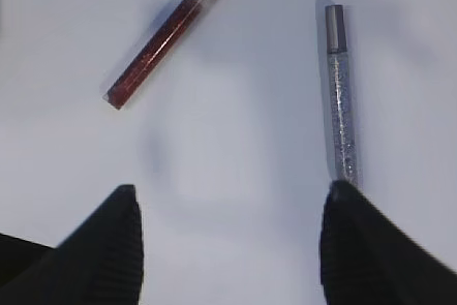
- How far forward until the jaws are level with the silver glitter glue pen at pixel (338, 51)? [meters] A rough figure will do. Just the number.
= 0.22
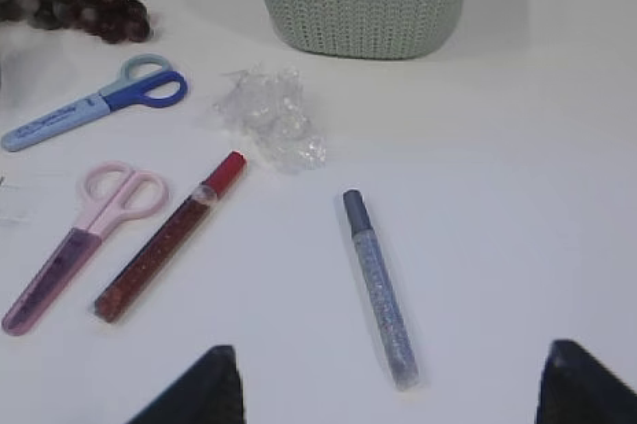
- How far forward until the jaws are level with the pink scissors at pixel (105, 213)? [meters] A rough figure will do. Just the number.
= 0.27
